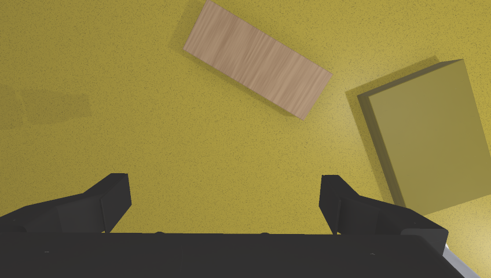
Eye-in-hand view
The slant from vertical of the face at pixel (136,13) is 90°.
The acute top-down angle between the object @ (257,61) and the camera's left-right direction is 30°.
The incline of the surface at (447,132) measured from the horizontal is 0°.
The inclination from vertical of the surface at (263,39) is 90°.
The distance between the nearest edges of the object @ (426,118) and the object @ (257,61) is 60 mm.
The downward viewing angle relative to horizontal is 78°.
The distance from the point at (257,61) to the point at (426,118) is 260 mm.
